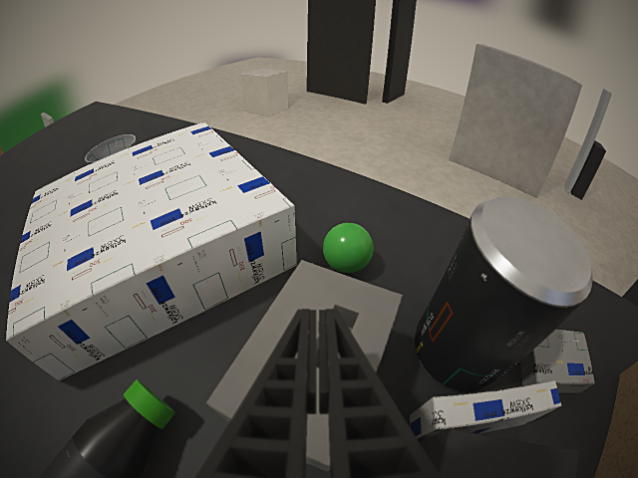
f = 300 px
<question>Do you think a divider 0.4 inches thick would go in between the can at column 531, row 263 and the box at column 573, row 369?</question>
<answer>Yes</answer>
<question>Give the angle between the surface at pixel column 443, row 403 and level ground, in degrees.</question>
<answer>0°</answer>
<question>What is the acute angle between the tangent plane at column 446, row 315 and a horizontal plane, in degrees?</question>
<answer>90°</answer>
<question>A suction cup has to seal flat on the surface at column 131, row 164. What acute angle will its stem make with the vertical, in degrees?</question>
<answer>0°</answer>
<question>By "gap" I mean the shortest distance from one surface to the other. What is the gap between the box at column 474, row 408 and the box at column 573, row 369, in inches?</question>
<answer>0.3 inches</answer>
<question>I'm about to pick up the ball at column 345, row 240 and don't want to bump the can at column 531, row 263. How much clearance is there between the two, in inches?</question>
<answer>2.2 inches</answer>
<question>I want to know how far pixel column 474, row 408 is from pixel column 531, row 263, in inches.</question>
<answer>3.1 inches</answer>
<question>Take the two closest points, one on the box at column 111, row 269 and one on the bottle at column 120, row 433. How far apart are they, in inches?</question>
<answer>1.7 inches</answer>
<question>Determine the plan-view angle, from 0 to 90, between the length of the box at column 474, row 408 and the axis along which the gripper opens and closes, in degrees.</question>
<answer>4°</answer>
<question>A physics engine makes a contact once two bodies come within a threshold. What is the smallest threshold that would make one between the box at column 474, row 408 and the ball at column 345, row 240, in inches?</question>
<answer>4.4 inches</answer>
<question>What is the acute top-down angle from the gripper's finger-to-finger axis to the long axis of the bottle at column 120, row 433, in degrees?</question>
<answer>61°</answer>
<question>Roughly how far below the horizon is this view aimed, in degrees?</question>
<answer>44°</answer>
